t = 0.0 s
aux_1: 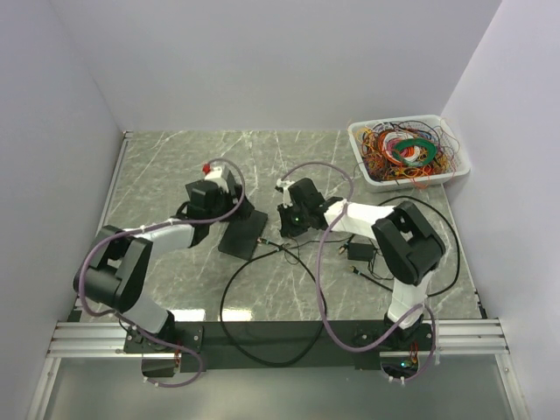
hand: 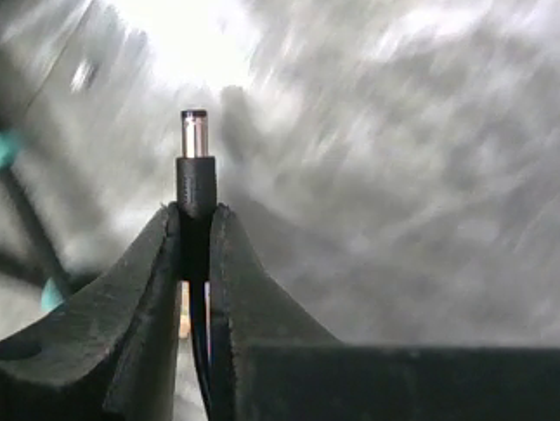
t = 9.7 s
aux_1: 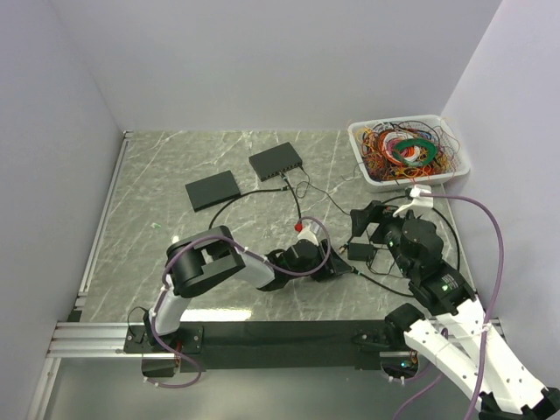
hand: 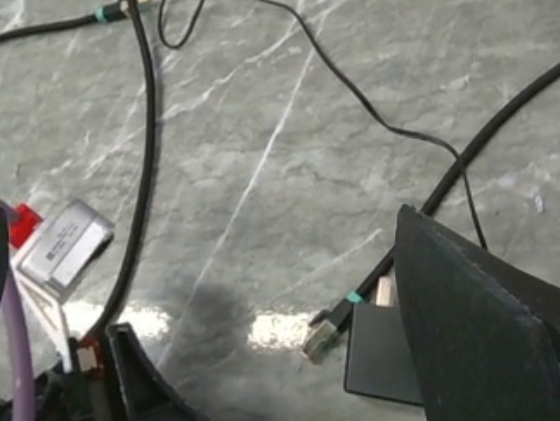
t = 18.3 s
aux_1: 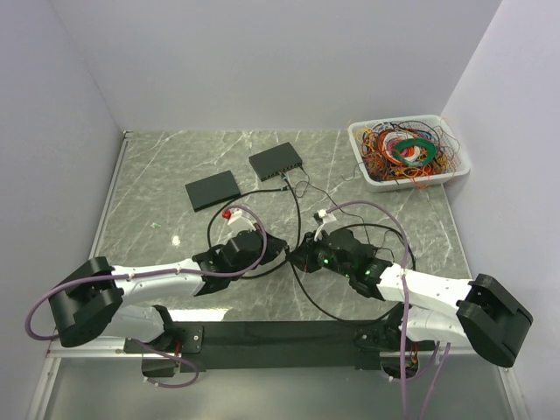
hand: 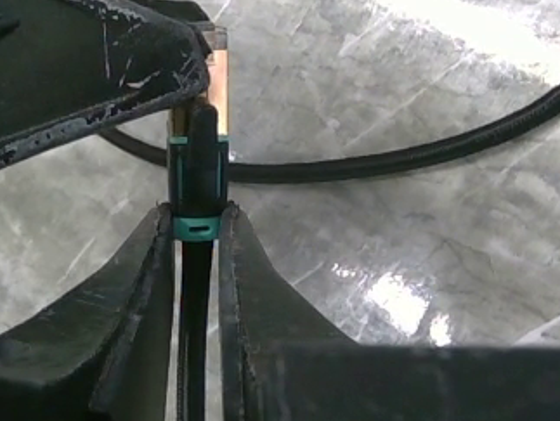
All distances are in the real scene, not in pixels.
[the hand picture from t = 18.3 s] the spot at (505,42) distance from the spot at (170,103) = 126 millimeters
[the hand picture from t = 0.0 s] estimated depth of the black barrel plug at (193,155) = 138 millimeters
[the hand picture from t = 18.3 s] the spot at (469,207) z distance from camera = 211 millimeters
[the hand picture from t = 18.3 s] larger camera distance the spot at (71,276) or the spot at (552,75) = The spot at (71,276)
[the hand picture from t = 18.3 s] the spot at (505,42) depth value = 207 millimeters
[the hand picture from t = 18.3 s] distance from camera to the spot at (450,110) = 215 millimeters
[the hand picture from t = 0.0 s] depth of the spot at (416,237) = 151 millimeters
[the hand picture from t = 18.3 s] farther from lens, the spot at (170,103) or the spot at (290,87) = The spot at (290,87)
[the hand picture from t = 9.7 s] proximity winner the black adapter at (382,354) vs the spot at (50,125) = The black adapter at (382,354)
